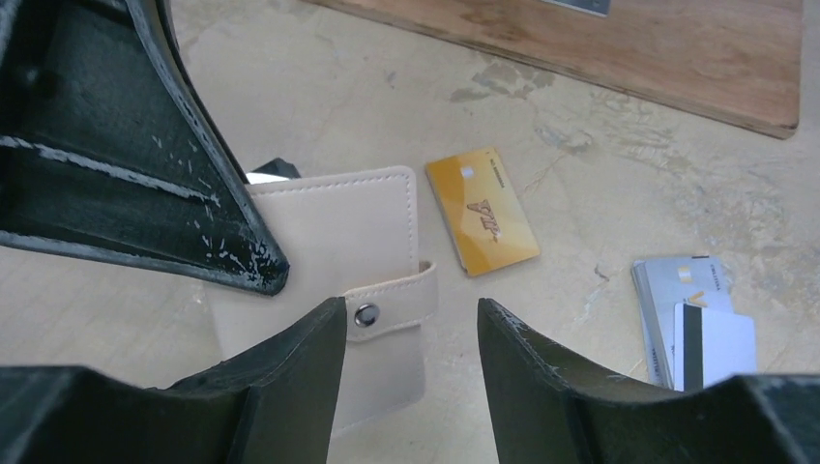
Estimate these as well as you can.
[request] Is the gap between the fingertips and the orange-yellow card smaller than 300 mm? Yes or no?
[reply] Yes.
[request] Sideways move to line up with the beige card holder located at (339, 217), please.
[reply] Maybe 25 mm left.
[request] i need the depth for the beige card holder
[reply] Its depth is about 144 mm.
